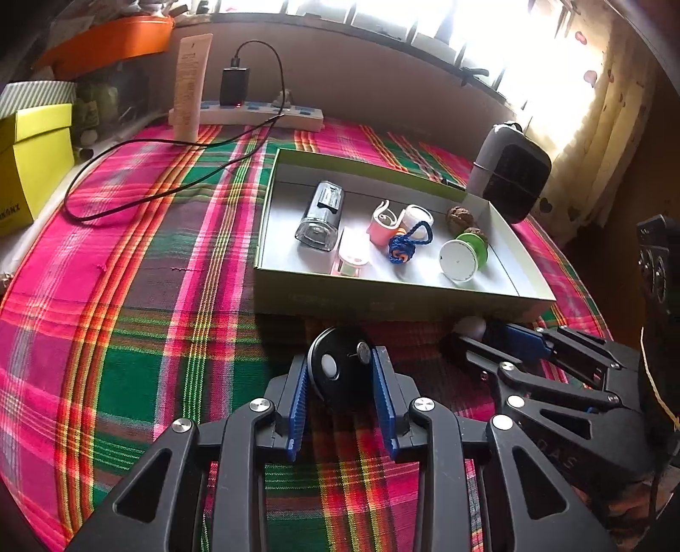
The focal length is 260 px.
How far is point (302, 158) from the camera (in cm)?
20.9
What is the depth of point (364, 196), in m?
0.24
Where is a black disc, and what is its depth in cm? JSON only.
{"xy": [338, 359], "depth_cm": 10.8}
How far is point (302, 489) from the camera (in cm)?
8.8
